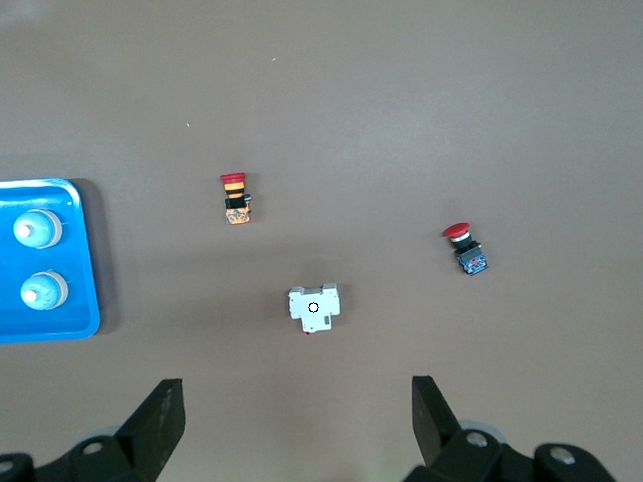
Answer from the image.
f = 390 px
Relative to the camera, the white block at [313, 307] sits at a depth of 60.8cm.
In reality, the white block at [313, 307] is 8.0cm wide.
